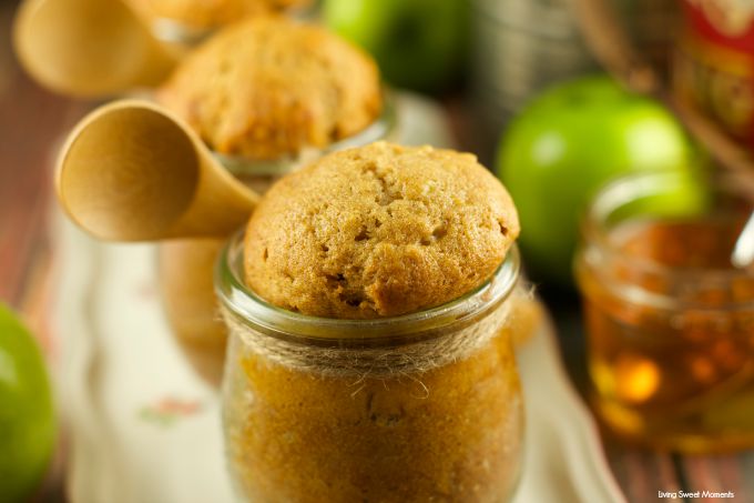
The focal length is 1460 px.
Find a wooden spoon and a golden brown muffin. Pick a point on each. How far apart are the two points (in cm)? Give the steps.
Wooden spoon: at (146, 178), depth ~ 36.4 cm
Golden brown muffin: at (378, 233), depth ~ 33.6 cm
Gap in the image plane ~ 5.9 cm
Depth gap = 36.4 - 33.6 = 2.8 cm
Distance = sqrt(gap in the image plane**2 + depth gap**2) = sqrt(5.9**2 + 2.8**2) = 6.5 cm
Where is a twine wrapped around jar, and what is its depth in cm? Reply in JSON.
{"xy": [368, 334], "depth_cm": 33.1}
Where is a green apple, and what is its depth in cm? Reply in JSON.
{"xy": [580, 160], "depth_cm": 53.4}
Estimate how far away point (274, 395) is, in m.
0.347
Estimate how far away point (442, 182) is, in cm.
34.4
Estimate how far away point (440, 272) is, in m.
0.333
